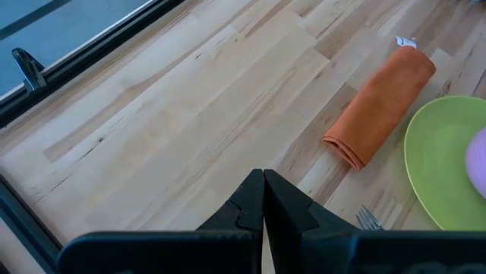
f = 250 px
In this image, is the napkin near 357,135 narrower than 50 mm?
No.
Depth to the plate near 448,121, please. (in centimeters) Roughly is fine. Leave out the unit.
40
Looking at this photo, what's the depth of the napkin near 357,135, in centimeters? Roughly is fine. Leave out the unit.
36
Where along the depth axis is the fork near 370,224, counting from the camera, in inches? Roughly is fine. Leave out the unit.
13
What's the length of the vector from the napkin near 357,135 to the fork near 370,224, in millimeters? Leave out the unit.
124
